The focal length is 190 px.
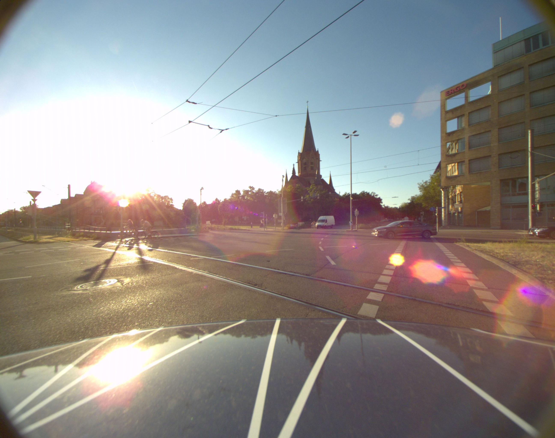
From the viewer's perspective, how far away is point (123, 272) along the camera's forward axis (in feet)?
21.9

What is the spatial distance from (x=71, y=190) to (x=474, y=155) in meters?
59.2

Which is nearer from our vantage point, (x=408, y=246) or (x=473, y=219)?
(x=408, y=246)

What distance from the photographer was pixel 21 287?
5188mm

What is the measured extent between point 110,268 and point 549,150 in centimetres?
4359

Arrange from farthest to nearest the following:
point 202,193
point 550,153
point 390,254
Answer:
point 202,193, point 550,153, point 390,254

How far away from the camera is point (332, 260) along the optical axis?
25.4 feet

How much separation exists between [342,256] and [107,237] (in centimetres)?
2299

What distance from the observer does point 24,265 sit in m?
8.15

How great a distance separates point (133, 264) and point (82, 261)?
9.16 feet

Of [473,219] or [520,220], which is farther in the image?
[473,219]

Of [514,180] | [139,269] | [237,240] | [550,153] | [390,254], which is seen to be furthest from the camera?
[514,180]

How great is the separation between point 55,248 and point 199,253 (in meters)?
12.0

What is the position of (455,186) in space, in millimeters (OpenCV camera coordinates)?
(33975, -6701, 37425)

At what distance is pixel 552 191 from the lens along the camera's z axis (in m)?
26.9

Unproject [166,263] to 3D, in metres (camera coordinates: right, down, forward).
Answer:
(-4.56, 1.71, 7.89)

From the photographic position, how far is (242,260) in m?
8.21

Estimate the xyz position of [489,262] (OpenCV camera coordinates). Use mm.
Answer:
(7246, 1432, 6691)

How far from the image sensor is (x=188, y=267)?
720 centimetres

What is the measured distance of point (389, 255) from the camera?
8.48 meters

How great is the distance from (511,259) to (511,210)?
3029 centimetres

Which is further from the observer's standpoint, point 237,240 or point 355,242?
point 237,240

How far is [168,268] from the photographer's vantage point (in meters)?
7.10
